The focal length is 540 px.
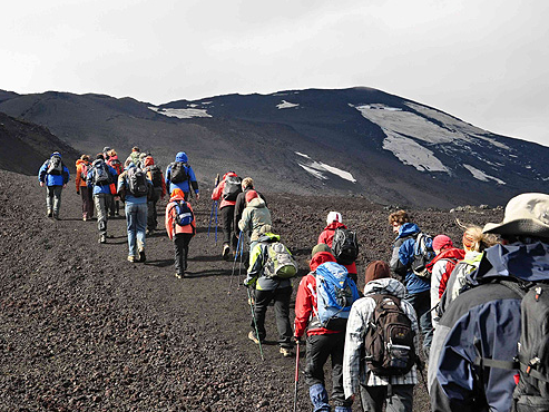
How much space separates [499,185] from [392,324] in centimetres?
6412

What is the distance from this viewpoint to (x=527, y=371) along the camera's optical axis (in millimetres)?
2212

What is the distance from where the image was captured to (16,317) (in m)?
8.99

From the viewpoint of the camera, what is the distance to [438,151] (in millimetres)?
74932

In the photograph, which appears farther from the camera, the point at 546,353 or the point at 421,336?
the point at 421,336

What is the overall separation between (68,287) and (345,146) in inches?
2521

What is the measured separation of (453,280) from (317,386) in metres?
2.23

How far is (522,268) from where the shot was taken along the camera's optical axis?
2.45 metres

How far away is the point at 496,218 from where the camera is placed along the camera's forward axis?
66.6ft

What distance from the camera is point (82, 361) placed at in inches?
296

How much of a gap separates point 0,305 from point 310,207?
12479 millimetres

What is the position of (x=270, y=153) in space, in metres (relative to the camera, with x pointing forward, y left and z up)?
(52.80, 0.44, 5.20)

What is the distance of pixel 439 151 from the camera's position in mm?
75061

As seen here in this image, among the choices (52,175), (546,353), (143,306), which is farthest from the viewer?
(52,175)

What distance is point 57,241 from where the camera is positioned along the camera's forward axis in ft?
42.3

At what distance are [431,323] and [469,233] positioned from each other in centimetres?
217

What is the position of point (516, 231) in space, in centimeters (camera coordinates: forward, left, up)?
(267, -120, -12)

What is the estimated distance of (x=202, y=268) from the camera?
11.5m

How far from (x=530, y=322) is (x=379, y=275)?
9.59 ft

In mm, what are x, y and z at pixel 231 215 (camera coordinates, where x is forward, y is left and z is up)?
(11805, 960, -210)

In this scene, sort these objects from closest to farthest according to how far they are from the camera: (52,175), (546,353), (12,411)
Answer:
1. (546,353)
2. (12,411)
3. (52,175)

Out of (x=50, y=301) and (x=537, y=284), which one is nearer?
(x=537, y=284)

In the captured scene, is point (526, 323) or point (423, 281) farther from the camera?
point (423, 281)
